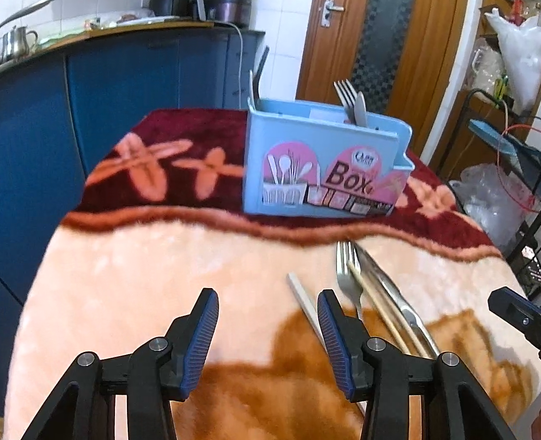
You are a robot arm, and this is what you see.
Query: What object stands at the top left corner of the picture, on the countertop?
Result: A metal kettle or pot
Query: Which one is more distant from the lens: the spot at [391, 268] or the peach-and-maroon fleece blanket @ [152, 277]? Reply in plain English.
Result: The spot at [391, 268] is deeper.
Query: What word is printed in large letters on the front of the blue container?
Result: Box
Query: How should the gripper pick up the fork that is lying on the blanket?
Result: Grasp it gently by the handle, taking care not to catch the soft fabric or the neighbouring utensils.
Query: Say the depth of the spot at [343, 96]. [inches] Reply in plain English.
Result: Roughly 10.1 inches.
